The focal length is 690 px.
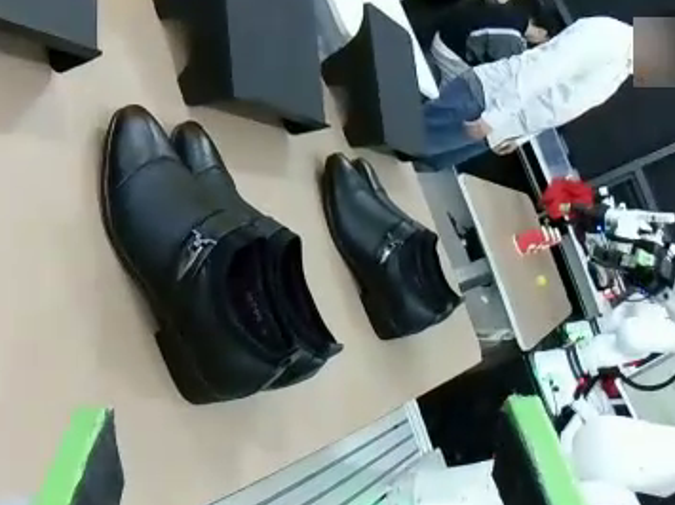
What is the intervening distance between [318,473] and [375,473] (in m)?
0.150

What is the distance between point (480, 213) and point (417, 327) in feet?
4.349

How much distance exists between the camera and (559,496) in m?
0.115

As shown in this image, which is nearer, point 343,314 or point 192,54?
point 192,54

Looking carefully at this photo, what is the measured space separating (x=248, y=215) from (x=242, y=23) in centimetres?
27.1

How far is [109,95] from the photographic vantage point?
24.15 inches

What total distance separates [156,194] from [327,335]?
0.193 meters

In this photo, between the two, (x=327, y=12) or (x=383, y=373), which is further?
(x=327, y=12)

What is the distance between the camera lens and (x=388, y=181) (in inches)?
46.95

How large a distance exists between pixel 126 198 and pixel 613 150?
417.8 cm

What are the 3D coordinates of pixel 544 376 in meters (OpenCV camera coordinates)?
(0.645, 0.389, 2.060)

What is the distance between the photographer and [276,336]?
0.542m

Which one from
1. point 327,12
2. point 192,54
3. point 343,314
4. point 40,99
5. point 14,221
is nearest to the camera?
point 14,221

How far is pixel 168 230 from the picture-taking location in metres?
0.533

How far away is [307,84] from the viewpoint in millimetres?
848

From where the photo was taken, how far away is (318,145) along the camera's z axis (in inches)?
39.04

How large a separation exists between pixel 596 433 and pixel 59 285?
80.6 cm

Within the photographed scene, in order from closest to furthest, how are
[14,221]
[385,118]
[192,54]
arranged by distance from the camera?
1. [14,221]
2. [192,54]
3. [385,118]

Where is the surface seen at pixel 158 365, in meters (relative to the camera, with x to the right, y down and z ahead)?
(-0.145, 0.093, 0.544)

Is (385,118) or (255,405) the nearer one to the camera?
(255,405)

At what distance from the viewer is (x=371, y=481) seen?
1027 millimetres

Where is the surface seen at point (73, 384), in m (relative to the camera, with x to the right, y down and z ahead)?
(-0.186, 0.095, 0.459)

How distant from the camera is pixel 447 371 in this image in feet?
3.578
